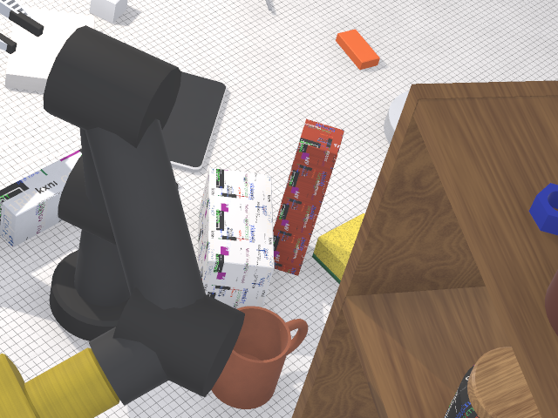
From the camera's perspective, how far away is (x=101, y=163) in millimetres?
1204

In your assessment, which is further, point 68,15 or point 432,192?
point 68,15

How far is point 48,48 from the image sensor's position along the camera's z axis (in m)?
1.72

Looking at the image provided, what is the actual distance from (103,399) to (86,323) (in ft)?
0.80

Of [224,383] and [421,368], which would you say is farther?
[224,383]

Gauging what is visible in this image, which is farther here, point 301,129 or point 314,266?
point 301,129

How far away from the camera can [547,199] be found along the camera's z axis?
1020 millimetres

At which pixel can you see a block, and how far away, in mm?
[357,49], 1848 mm

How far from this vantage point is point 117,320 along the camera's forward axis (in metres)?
1.45

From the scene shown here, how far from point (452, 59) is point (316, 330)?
515 mm

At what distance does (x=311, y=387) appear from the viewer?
52.95 inches

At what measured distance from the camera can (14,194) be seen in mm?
1518

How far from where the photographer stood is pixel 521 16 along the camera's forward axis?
198.9 centimetres

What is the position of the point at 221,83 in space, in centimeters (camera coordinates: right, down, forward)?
(-6.9, -15.3, 176.3)

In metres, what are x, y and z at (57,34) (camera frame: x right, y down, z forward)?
(-0.266, -0.209, 1.741)

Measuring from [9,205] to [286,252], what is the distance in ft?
0.98

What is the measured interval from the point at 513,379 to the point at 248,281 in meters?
0.48

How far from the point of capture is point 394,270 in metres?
1.24

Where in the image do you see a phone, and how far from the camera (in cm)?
(193, 121), 170.8 cm
